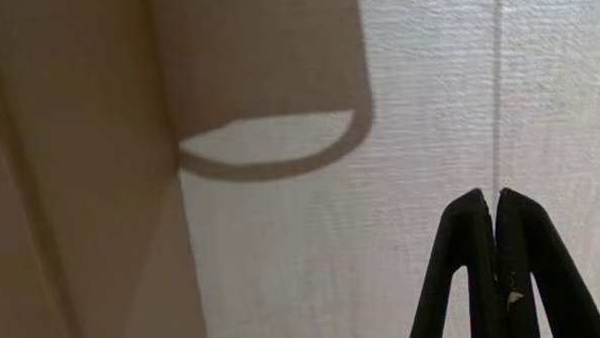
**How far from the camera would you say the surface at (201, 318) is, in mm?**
289mm

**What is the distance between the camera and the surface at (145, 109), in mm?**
226mm

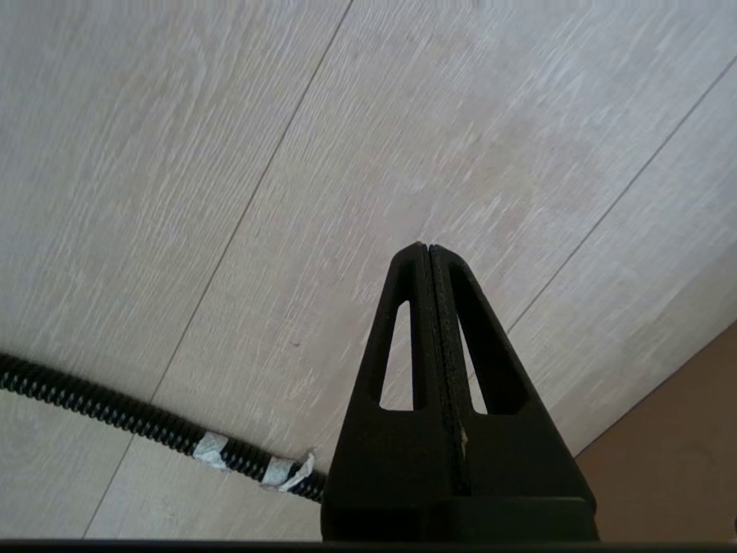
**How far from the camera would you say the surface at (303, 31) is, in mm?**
270mm

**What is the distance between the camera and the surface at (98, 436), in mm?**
403mm

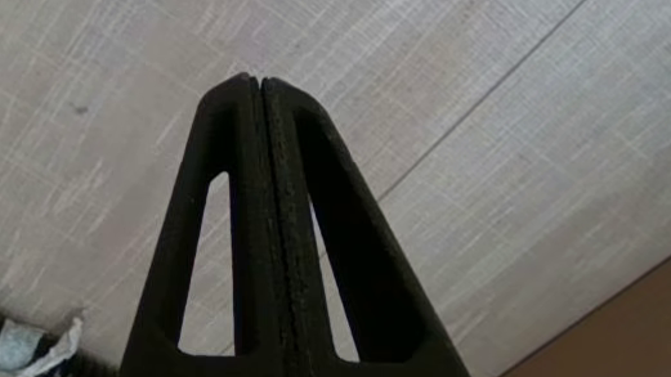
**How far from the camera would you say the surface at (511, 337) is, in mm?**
442mm

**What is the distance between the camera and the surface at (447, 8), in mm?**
328mm

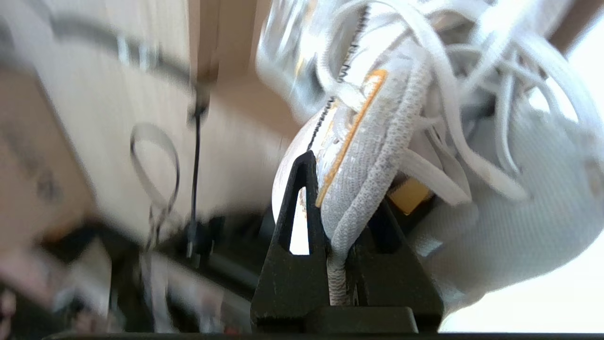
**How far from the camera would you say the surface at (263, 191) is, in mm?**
656mm

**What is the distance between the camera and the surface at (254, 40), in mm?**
429mm

